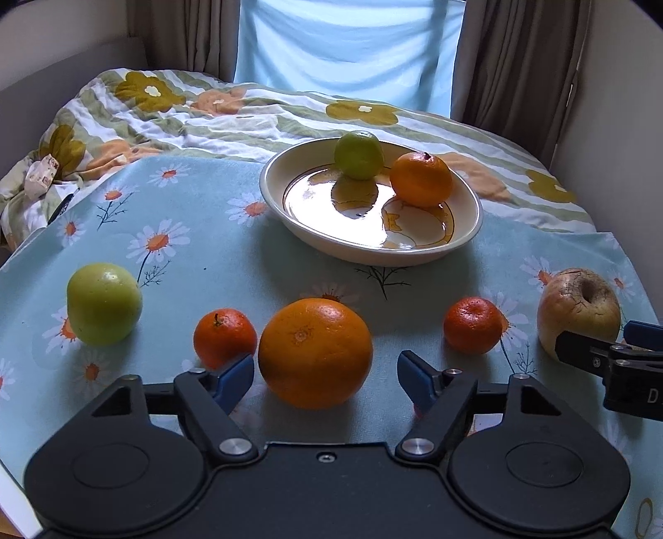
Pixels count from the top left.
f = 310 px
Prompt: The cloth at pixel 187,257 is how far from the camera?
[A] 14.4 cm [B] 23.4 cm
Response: B

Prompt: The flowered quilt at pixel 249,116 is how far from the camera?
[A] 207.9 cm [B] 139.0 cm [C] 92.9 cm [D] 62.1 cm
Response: C

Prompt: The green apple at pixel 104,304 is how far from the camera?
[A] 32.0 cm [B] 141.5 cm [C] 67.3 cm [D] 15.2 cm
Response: D

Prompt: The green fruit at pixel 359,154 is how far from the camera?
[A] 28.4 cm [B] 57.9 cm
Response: A

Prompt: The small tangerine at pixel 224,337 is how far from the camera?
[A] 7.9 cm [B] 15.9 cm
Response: B

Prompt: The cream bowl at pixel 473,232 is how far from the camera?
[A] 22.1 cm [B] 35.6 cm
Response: A

